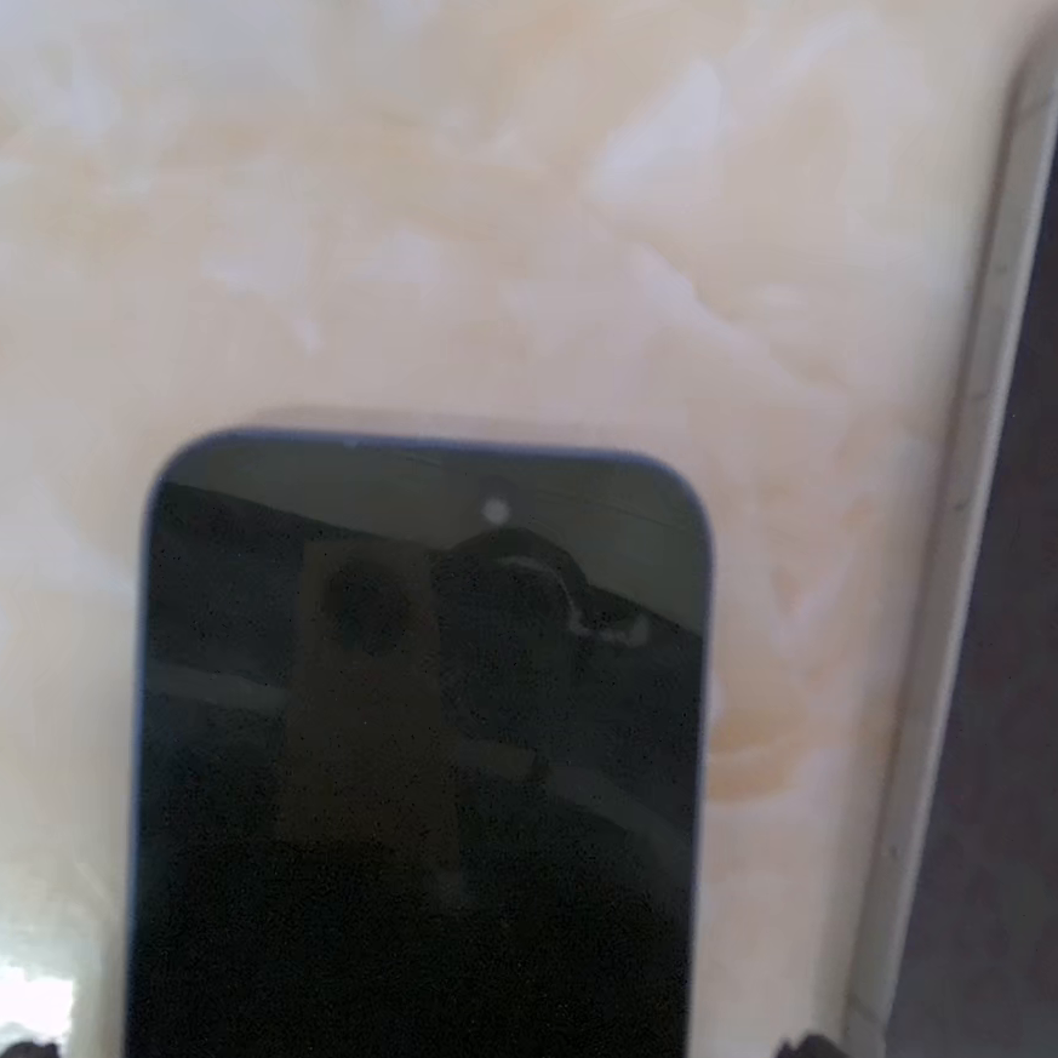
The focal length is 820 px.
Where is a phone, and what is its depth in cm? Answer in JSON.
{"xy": [424, 642], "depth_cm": 10.2}
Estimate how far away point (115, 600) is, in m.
0.109
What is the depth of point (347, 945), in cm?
10.3
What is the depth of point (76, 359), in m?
0.108
